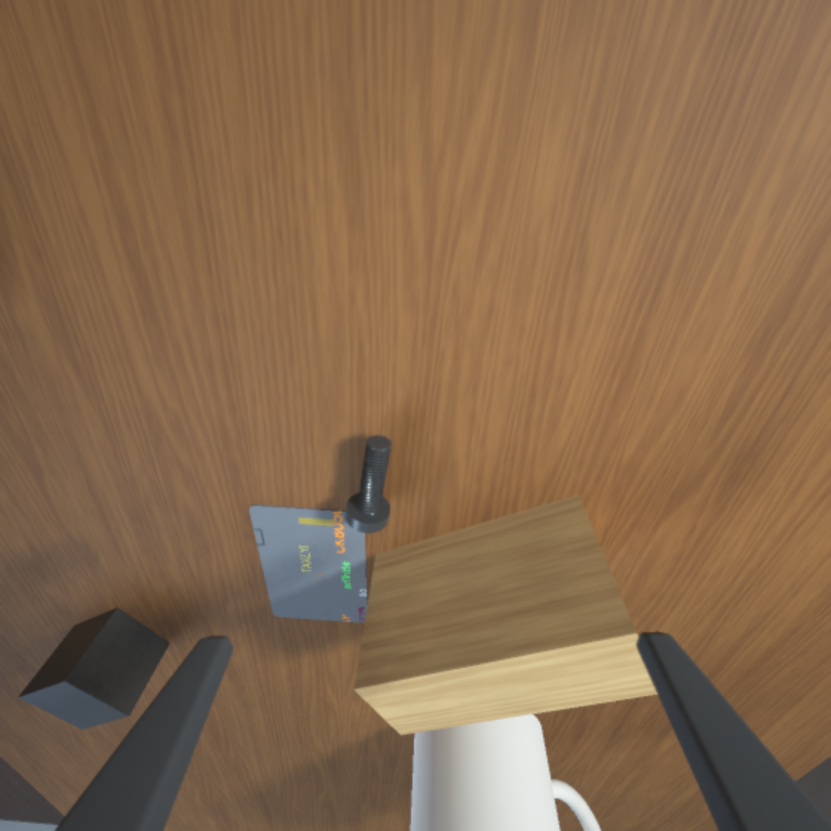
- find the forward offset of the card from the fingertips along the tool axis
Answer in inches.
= 3.4
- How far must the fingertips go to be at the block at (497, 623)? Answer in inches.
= 2.4
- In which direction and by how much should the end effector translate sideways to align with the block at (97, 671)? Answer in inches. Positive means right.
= -6.8
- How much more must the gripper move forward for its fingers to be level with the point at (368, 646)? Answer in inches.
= 1.5
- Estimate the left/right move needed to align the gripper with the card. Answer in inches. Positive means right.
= -2.3
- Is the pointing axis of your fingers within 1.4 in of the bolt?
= yes
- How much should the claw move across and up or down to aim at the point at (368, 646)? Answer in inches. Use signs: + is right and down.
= (-0.9, 2.6)
